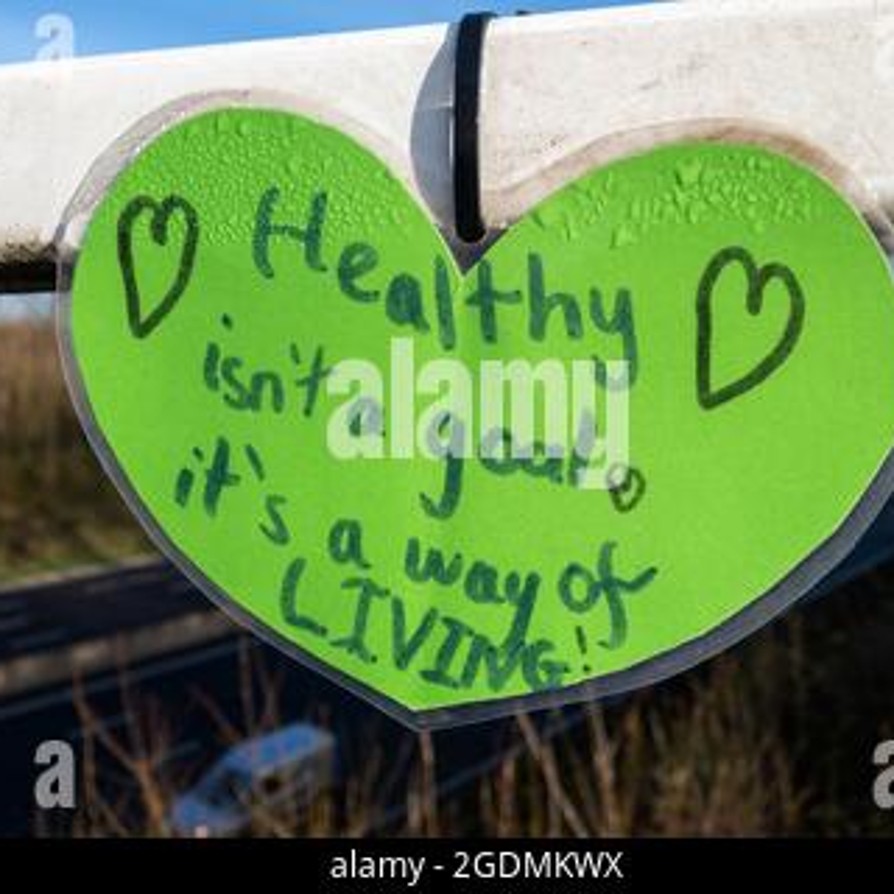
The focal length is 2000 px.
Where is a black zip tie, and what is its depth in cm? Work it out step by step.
Position in the image: (467, 124)
Edges: (467, 241), (470, 12)
Size in the image = sqrt((470 - 467)^2 + (241 - 12)^2) = 229 px
Physical size: about 5.4 cm
Distance from the camera = focal length * physical size / size in the image = 2000 * 5.4 / 229 = 47.2 cm
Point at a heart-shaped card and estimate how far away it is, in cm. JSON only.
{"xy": [490, 400], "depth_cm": 45.4}
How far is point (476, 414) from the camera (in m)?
0.46
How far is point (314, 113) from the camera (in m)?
0.47
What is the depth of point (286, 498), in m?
0.47
